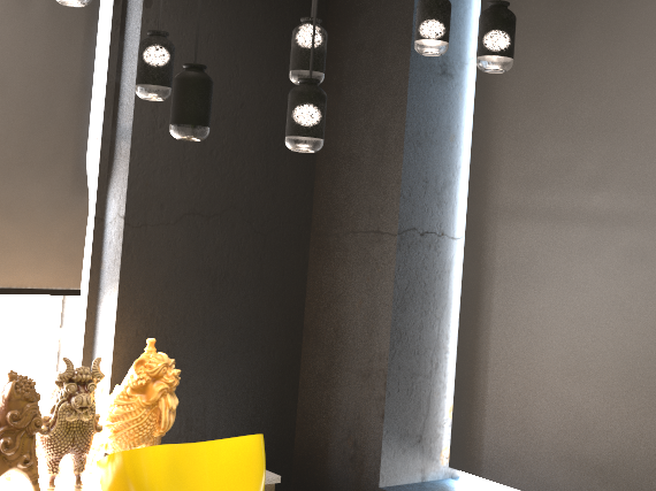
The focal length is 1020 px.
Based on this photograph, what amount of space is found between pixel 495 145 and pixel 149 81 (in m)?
2.20

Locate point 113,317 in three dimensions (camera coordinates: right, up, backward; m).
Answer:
(-1.01, -0.34, -4.79)

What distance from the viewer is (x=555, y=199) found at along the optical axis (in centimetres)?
473

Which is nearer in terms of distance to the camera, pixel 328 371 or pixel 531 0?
pixel 531 0

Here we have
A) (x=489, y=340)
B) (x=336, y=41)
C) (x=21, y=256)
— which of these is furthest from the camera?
(x=336, y=41)

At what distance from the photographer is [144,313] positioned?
4865mm

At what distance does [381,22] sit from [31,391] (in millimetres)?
2453

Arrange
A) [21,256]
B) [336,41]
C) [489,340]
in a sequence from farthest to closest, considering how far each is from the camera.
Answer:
1. [336,41]
2. [489,340]
3. [21,256]

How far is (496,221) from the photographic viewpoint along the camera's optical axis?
5.00 meters

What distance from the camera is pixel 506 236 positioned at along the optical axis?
4948mm

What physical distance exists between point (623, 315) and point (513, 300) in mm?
612

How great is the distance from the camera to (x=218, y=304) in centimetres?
512

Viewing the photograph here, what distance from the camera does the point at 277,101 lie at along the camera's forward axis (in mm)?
5264

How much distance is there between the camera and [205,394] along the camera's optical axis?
511 cm

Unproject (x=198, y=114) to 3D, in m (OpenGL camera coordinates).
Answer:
(-0.39, 0.39, -3.03)

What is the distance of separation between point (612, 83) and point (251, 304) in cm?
209

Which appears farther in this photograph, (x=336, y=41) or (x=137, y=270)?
(x=336, y=41)

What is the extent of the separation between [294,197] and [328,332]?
0.73m

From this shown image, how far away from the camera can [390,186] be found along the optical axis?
4.97m

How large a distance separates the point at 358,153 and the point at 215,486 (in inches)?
77.1

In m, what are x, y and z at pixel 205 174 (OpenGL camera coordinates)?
(-0.61, 0.35, -5.02)

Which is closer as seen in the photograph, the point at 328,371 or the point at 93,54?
the point at 93,54

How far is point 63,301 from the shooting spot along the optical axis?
16.8 ft
